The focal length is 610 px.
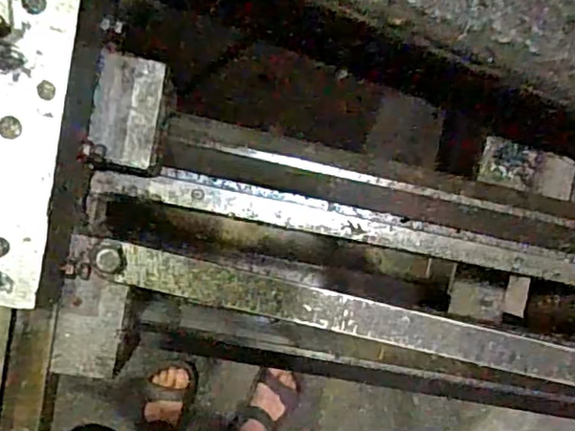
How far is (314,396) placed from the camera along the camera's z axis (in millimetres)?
1228

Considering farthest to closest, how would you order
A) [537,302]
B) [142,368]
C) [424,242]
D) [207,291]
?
[142,368]
[537,302]
[424,242]
[207,291]

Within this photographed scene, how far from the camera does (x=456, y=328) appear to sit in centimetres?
37.5

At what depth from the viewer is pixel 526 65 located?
1.433ft

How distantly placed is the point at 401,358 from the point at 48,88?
0.26m

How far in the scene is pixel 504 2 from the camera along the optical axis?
1.417 ft

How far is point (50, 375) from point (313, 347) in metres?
0.17

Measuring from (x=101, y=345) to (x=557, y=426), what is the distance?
123.9cm

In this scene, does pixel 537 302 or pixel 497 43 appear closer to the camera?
pixel 497 43

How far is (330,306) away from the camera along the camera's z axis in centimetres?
36.8

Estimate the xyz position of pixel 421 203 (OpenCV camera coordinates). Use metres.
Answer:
(0.089, -0.005, 0.405)

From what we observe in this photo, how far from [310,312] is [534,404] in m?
0.18

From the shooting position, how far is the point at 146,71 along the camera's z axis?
0.38 meters

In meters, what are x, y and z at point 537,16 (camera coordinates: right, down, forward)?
(0.171, -0.131, 0.433)

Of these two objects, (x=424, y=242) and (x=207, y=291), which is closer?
(x=207, y=291)

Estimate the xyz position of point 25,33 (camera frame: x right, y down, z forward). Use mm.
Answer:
(-126, -84, 318)

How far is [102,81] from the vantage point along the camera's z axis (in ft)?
1.23

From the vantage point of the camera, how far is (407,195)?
0.40 m

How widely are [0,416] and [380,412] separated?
1014mm

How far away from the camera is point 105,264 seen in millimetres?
357

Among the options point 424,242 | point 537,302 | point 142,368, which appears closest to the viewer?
point 424,242
